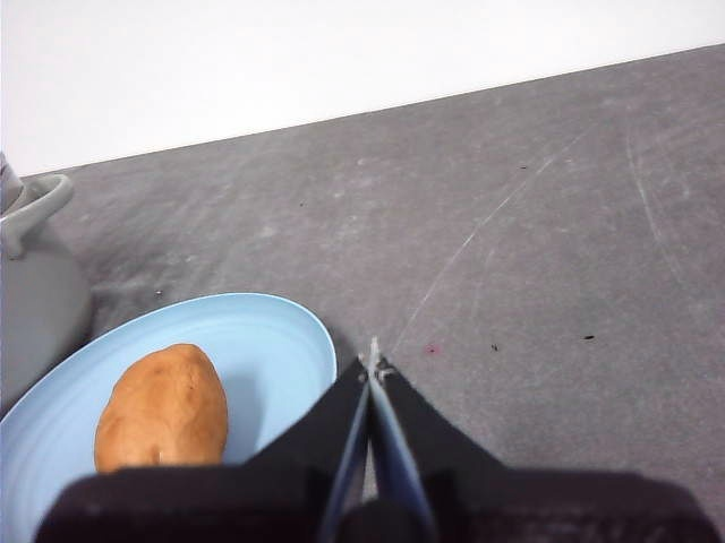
Question: Locate the desk and estimate the distance from the camera (millimetres).
Answer: (544, 226), 398 mm

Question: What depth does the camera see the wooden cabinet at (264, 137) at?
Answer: This image doesn't seem to have a wooden cabinet in it.

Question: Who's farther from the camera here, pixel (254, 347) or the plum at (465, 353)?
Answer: I'd need a view that shows the plum, and this one doesn't.

Question: Estimate how far pixel (67, 236) lies from pixel (68, 459) in the physical scene.
Answer: They're about 370 mm apart.

Question: the depth at pixel (337, 465)?
Answer: Depth: 79 mm.

